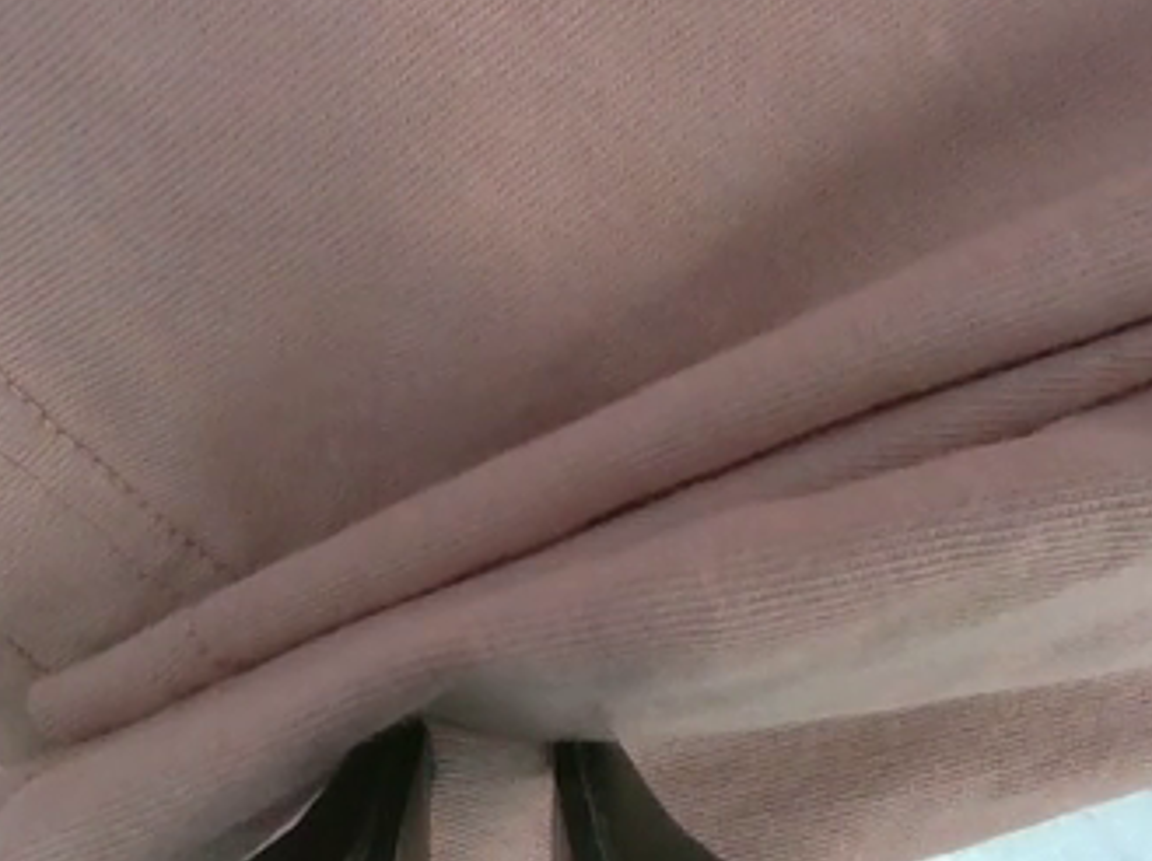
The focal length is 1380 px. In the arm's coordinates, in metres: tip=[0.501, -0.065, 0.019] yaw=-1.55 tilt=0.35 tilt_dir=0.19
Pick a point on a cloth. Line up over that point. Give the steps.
Cloth: pixel (873, 264)
Where the gripper would land: (484, 736)
Offset right in the image: about 0.034 m
Offset up in the image: about 0.054 m
Image right, in the arm's axes = (cos(yaw), sin(yaw)) = (cos(-1.55), sin(-1.55)) = (0.021, -1.000)
Image up, in the arm's axes = (-sin(yaw), cos(yaw)) = (1.000, 0.021)
Move = offset right * image right + offset up * image up = 0.034 * (0.021, -1.000) + 0.054 * (1.000, 0.021) = (0.055, -0.033) m
Goal = tip + move = (0.501, -0.065) + (0.055, -0.033) = (0.556, -0.098) m
Length of the move = sqrt(0.055^2 + (-0.033)^2) = 0.064 m
Lined up before moving (within 0.02 m)? 0.064 >= 0.02, so no
